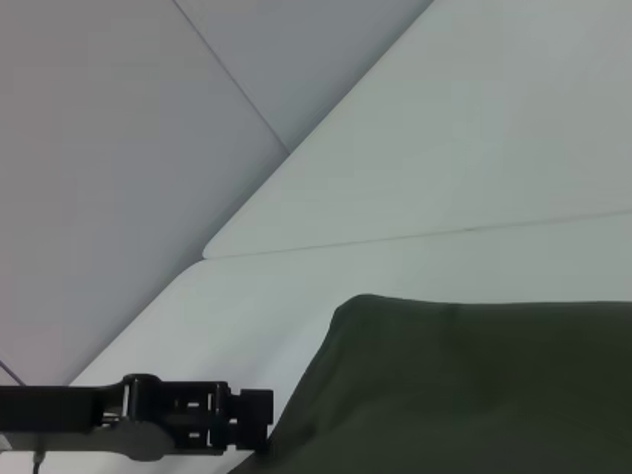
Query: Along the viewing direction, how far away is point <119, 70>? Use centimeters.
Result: Roughly 98.3 cm from the viewpoint.
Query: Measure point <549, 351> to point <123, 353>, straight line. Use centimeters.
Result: My estimate is 53.1 cm.
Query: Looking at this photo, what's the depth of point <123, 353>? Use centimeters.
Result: The camera is 89.6 cm from point <123, 353>.
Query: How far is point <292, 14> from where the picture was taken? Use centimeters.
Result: Somewhere near 110.9 cm.
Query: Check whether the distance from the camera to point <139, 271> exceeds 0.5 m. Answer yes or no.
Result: yes
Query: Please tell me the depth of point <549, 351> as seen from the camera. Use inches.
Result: Depth: 18.2 in.
